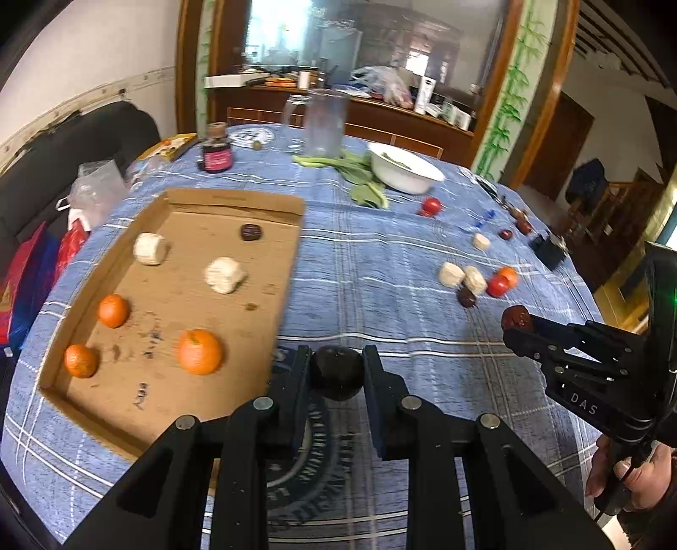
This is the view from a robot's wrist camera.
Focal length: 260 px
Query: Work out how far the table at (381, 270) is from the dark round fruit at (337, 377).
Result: The distance is about 20.3 cm.
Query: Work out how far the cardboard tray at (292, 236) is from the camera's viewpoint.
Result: Close to 30.7 cm.
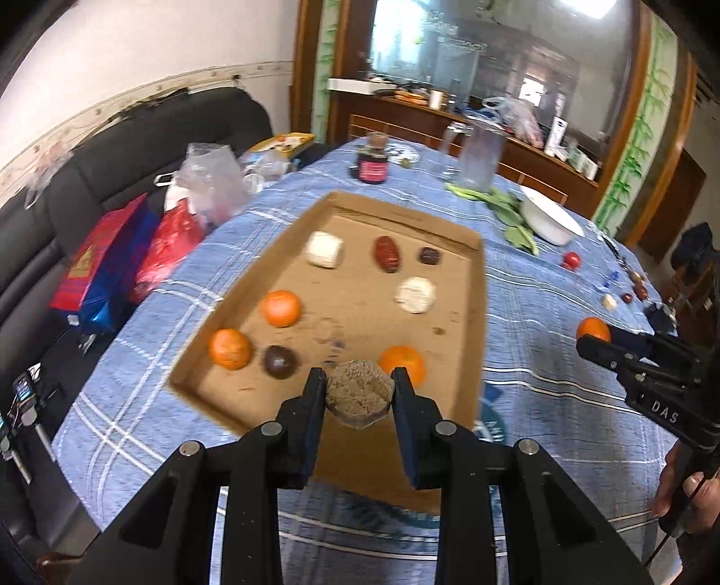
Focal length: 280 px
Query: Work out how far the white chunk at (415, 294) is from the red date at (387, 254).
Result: The distance is about 6.3 cm.
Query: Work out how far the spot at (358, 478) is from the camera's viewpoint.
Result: Close to 16.1 cm.
